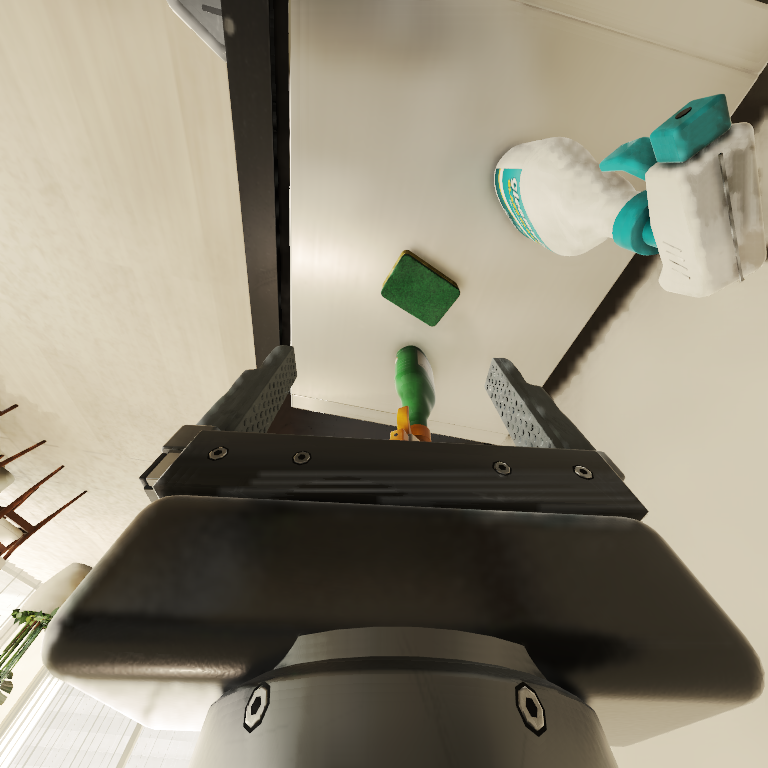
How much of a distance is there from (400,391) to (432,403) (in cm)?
5.4

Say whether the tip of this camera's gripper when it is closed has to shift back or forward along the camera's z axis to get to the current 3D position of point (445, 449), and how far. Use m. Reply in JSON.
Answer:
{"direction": "back", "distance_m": 0.088}

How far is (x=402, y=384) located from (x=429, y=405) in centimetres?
4.9

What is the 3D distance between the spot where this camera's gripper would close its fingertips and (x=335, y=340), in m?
0.330

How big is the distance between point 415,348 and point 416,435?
0.559 feet

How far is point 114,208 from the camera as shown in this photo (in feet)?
3.819

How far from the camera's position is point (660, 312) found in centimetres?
36.5

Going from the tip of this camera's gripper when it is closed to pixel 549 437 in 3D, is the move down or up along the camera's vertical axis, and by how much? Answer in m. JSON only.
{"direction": "down", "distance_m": 0.029}

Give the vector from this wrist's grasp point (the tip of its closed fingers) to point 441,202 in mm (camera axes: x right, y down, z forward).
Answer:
(66, -214, 185)

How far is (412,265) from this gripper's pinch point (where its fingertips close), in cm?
24.9

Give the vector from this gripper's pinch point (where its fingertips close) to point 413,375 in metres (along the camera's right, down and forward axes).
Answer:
(0.037, -0.002, 0.240)

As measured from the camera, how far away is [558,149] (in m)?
0.223

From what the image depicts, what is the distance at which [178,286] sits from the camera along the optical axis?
1.352 metres

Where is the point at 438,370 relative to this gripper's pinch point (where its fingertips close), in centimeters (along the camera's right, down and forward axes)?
(9.2, -1.4, 33.7)

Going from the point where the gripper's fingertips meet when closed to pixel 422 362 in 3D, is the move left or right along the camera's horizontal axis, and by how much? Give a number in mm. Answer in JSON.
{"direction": "right", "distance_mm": 55}

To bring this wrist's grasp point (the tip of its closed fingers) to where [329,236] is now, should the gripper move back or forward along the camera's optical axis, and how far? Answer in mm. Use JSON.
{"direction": "forward", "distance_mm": 216}

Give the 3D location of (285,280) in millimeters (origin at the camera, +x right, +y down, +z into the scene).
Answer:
(-152, -160, 435)

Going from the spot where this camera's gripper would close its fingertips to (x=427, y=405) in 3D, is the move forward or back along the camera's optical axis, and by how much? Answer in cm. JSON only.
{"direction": "forward", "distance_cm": 22.7}

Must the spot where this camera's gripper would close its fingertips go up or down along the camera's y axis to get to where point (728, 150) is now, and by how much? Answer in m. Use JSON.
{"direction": "up", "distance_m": 0.079}

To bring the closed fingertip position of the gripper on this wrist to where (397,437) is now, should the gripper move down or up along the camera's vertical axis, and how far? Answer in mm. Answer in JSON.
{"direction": "down", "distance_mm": 65}
